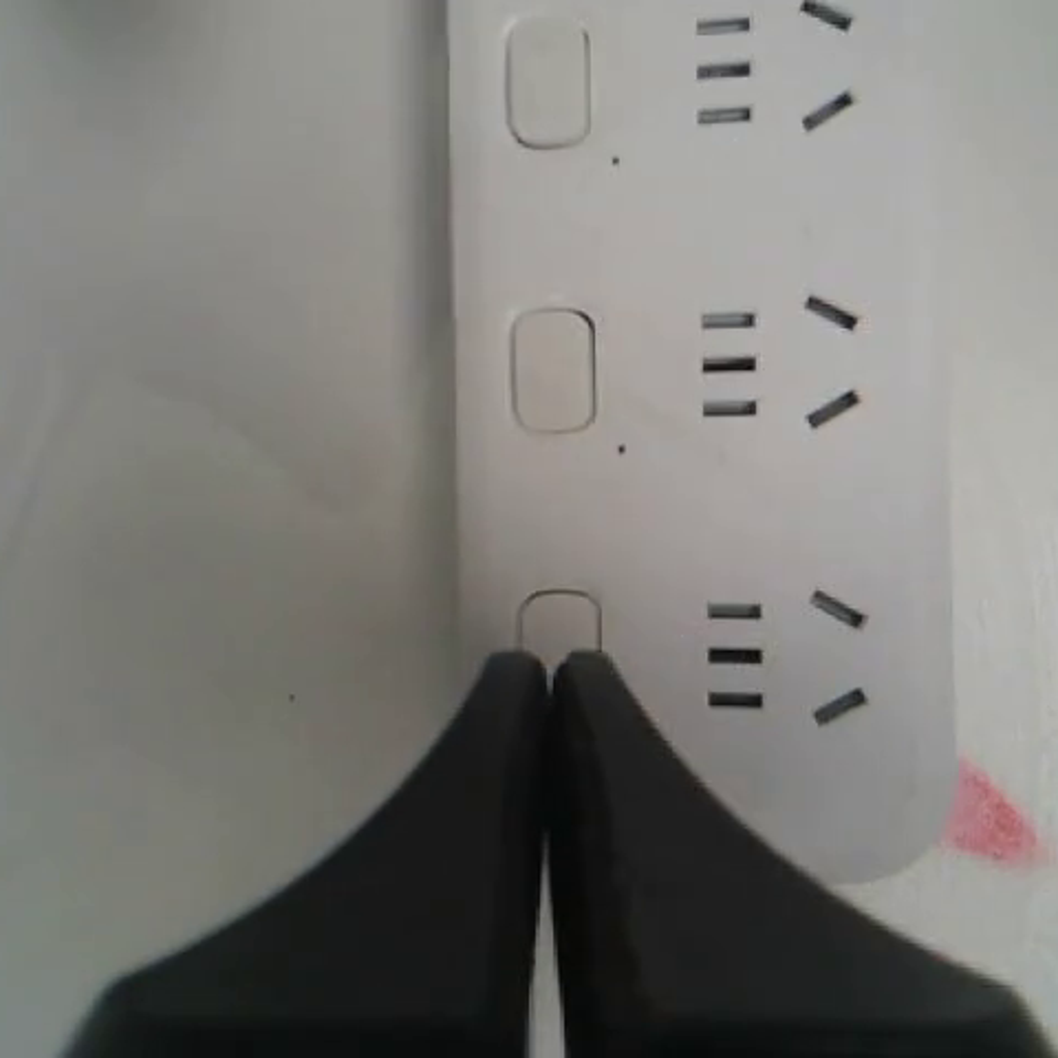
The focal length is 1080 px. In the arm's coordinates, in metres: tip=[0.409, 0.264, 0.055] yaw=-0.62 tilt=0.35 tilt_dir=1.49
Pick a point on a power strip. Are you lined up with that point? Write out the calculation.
Power strip: at (704, 424)
Spot straight below the gripper: (612, 652)
Gap right in the image ~ 0.015 m
Gap up in the image ~ 0.040 m
Image right, in the arm's axes = (cos(yaw), sin(yaw)) = (cos(-0.62), sin(-0.62)) = (0.814, -0.581)
Image up, in the arm's axes = (-sin(yaw), cos(yaw)) = (0.581, 0.814)
Move = gap right * image right + gap up * image up = 0.015 * (0.814, -0.581) + 0.040 * (0.581, 0.814) = (0.035, 0.024) m
Target = tip + move = (0.409, 0.264) + (0.035, 0.024) = (0.444, 0.288) m
Distance to move = sqrt(0.035**2 + 0.024**2) = 0.042 m
Lined up (within 0.02 m)? 0.042 >= 0.02, so no
